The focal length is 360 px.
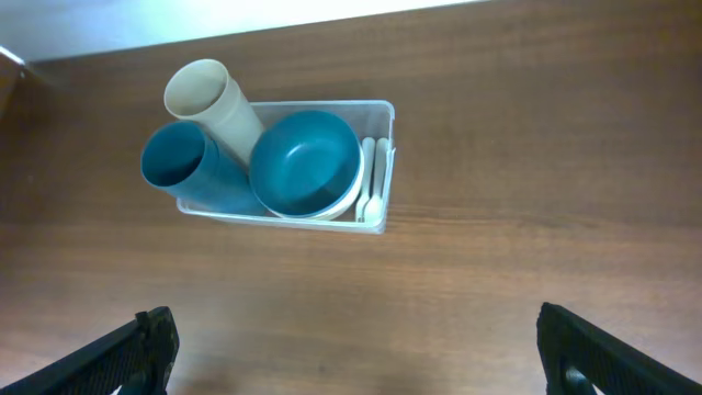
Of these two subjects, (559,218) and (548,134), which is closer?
(559,218)

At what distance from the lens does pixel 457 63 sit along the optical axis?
2.025ft

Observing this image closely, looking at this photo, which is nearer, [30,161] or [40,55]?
[30,161]

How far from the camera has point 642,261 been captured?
0.458 meters

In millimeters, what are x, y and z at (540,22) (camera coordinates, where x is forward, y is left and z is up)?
(606, -331, 299)

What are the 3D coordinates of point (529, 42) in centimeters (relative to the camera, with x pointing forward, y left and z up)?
(59.9, -30.8, 26.2)

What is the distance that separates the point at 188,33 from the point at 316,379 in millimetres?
746

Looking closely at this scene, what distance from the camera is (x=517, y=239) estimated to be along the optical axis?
50.0cm

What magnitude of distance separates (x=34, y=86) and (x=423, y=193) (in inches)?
38.27

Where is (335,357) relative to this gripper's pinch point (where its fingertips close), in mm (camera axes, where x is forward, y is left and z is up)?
(410, 18, -194)

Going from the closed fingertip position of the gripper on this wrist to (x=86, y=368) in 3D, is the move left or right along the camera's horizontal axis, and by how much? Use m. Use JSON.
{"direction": "left", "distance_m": 0.049}

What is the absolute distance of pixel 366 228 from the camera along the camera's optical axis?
0.509 metres

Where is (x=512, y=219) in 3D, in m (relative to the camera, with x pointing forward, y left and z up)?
(0.511, -0.237, -0.034)

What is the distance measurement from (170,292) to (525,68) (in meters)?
0.701

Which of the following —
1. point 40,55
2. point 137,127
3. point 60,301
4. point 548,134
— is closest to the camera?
point 548,134

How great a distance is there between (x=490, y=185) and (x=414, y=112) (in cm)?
17.7

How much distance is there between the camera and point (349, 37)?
27.13 inches

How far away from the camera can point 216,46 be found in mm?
764

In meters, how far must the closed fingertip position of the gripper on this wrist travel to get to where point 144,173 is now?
0.426

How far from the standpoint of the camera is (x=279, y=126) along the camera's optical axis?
1.797 feet

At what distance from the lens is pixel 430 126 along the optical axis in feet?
1.929

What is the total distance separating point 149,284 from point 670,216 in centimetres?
79.2

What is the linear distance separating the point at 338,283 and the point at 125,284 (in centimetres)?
38.7

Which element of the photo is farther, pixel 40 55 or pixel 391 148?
pixel 40 55

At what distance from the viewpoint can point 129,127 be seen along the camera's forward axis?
0.742 metres

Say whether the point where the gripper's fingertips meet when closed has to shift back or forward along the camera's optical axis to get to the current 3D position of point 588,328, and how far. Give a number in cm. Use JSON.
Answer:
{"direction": "back", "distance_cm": 2.1}

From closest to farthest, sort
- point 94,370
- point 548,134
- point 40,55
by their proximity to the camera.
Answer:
point 94,370, point 548,134, point 40,55
